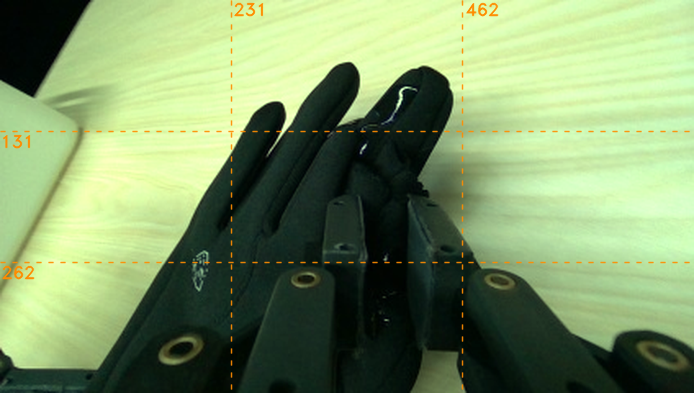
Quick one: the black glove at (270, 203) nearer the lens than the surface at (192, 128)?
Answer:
yes
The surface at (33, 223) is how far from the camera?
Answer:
354mm
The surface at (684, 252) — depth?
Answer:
110mm
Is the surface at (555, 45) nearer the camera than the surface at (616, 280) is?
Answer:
no
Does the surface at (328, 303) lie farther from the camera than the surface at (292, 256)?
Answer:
no
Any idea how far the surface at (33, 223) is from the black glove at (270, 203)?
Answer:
373mm
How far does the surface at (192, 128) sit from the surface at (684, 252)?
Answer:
294mm
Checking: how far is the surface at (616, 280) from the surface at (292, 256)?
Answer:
105mm
